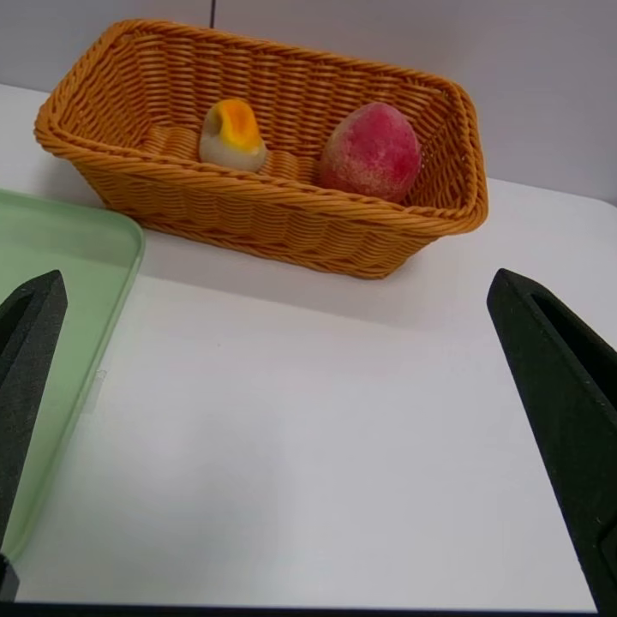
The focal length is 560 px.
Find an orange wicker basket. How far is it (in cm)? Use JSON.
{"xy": [137, 92], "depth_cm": 47.1}
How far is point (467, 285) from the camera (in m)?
0.421
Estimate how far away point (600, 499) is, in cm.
7.7
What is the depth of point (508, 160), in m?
0.505
